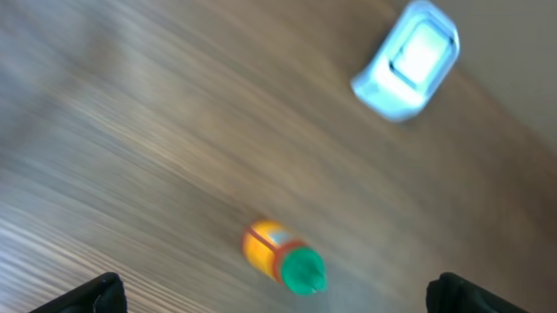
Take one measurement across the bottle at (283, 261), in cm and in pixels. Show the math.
Real span: about 4.7 cm
Edges: (272, 278), (300, 239)
Apparent span = sqrt((300 - 272)^2 + (278 - 239)^2) = 48 px
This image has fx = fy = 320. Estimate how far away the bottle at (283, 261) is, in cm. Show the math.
Depth = focal length * real span / apparent span = 320 * 4.7 / 48 = 31.3 cm
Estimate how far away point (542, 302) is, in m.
0.600
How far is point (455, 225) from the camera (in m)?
0.537
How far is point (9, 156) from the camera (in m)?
0.346
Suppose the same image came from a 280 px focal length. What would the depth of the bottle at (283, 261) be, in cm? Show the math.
Depth = focal length * real span / apparent span = 280 * 4.7 / 48 = 27.4 cm
